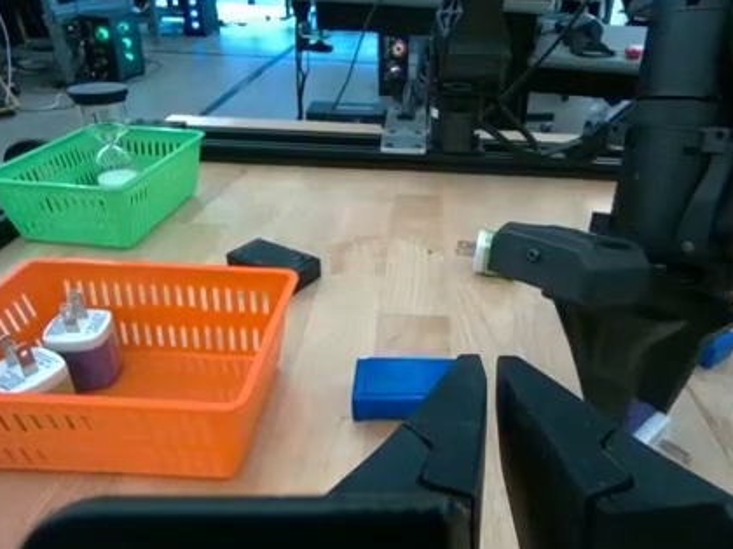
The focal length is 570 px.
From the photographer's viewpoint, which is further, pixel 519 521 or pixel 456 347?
pixel 456 347

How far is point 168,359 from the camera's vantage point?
0.341 metres

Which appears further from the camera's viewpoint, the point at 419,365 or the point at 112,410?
the point at 419,365

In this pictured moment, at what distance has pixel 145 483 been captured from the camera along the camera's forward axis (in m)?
0.267

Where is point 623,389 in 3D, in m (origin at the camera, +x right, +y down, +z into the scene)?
(0.113, 0.051, 0.236)

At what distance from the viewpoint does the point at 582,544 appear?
5.9cm

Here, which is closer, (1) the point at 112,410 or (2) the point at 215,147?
(1) the point at 112,410

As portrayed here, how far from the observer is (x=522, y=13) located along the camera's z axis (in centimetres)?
91.0

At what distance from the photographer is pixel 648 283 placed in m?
0.189

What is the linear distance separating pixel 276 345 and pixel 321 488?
0.079 m

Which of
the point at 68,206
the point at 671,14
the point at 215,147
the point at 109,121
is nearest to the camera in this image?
the point at 671,14

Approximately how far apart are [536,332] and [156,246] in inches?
11.90

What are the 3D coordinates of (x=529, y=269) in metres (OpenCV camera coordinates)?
(0.059, -0.002, 0.197)

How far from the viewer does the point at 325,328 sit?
0.371m

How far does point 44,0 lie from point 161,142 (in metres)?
3.912

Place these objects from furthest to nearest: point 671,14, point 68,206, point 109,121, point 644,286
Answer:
point 109,121 → point 68,206 → point 671,14 → point 644,286

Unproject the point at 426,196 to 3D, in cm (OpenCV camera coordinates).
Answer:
(6.1, -7.8, 56.1)

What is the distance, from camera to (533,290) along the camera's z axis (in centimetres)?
40.8

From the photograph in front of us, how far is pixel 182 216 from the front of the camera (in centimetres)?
51.8

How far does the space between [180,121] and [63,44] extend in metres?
3.657

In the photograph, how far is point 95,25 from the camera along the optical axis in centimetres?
373.6

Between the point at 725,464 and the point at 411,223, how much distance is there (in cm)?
31.3

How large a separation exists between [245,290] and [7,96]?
4.202 meters
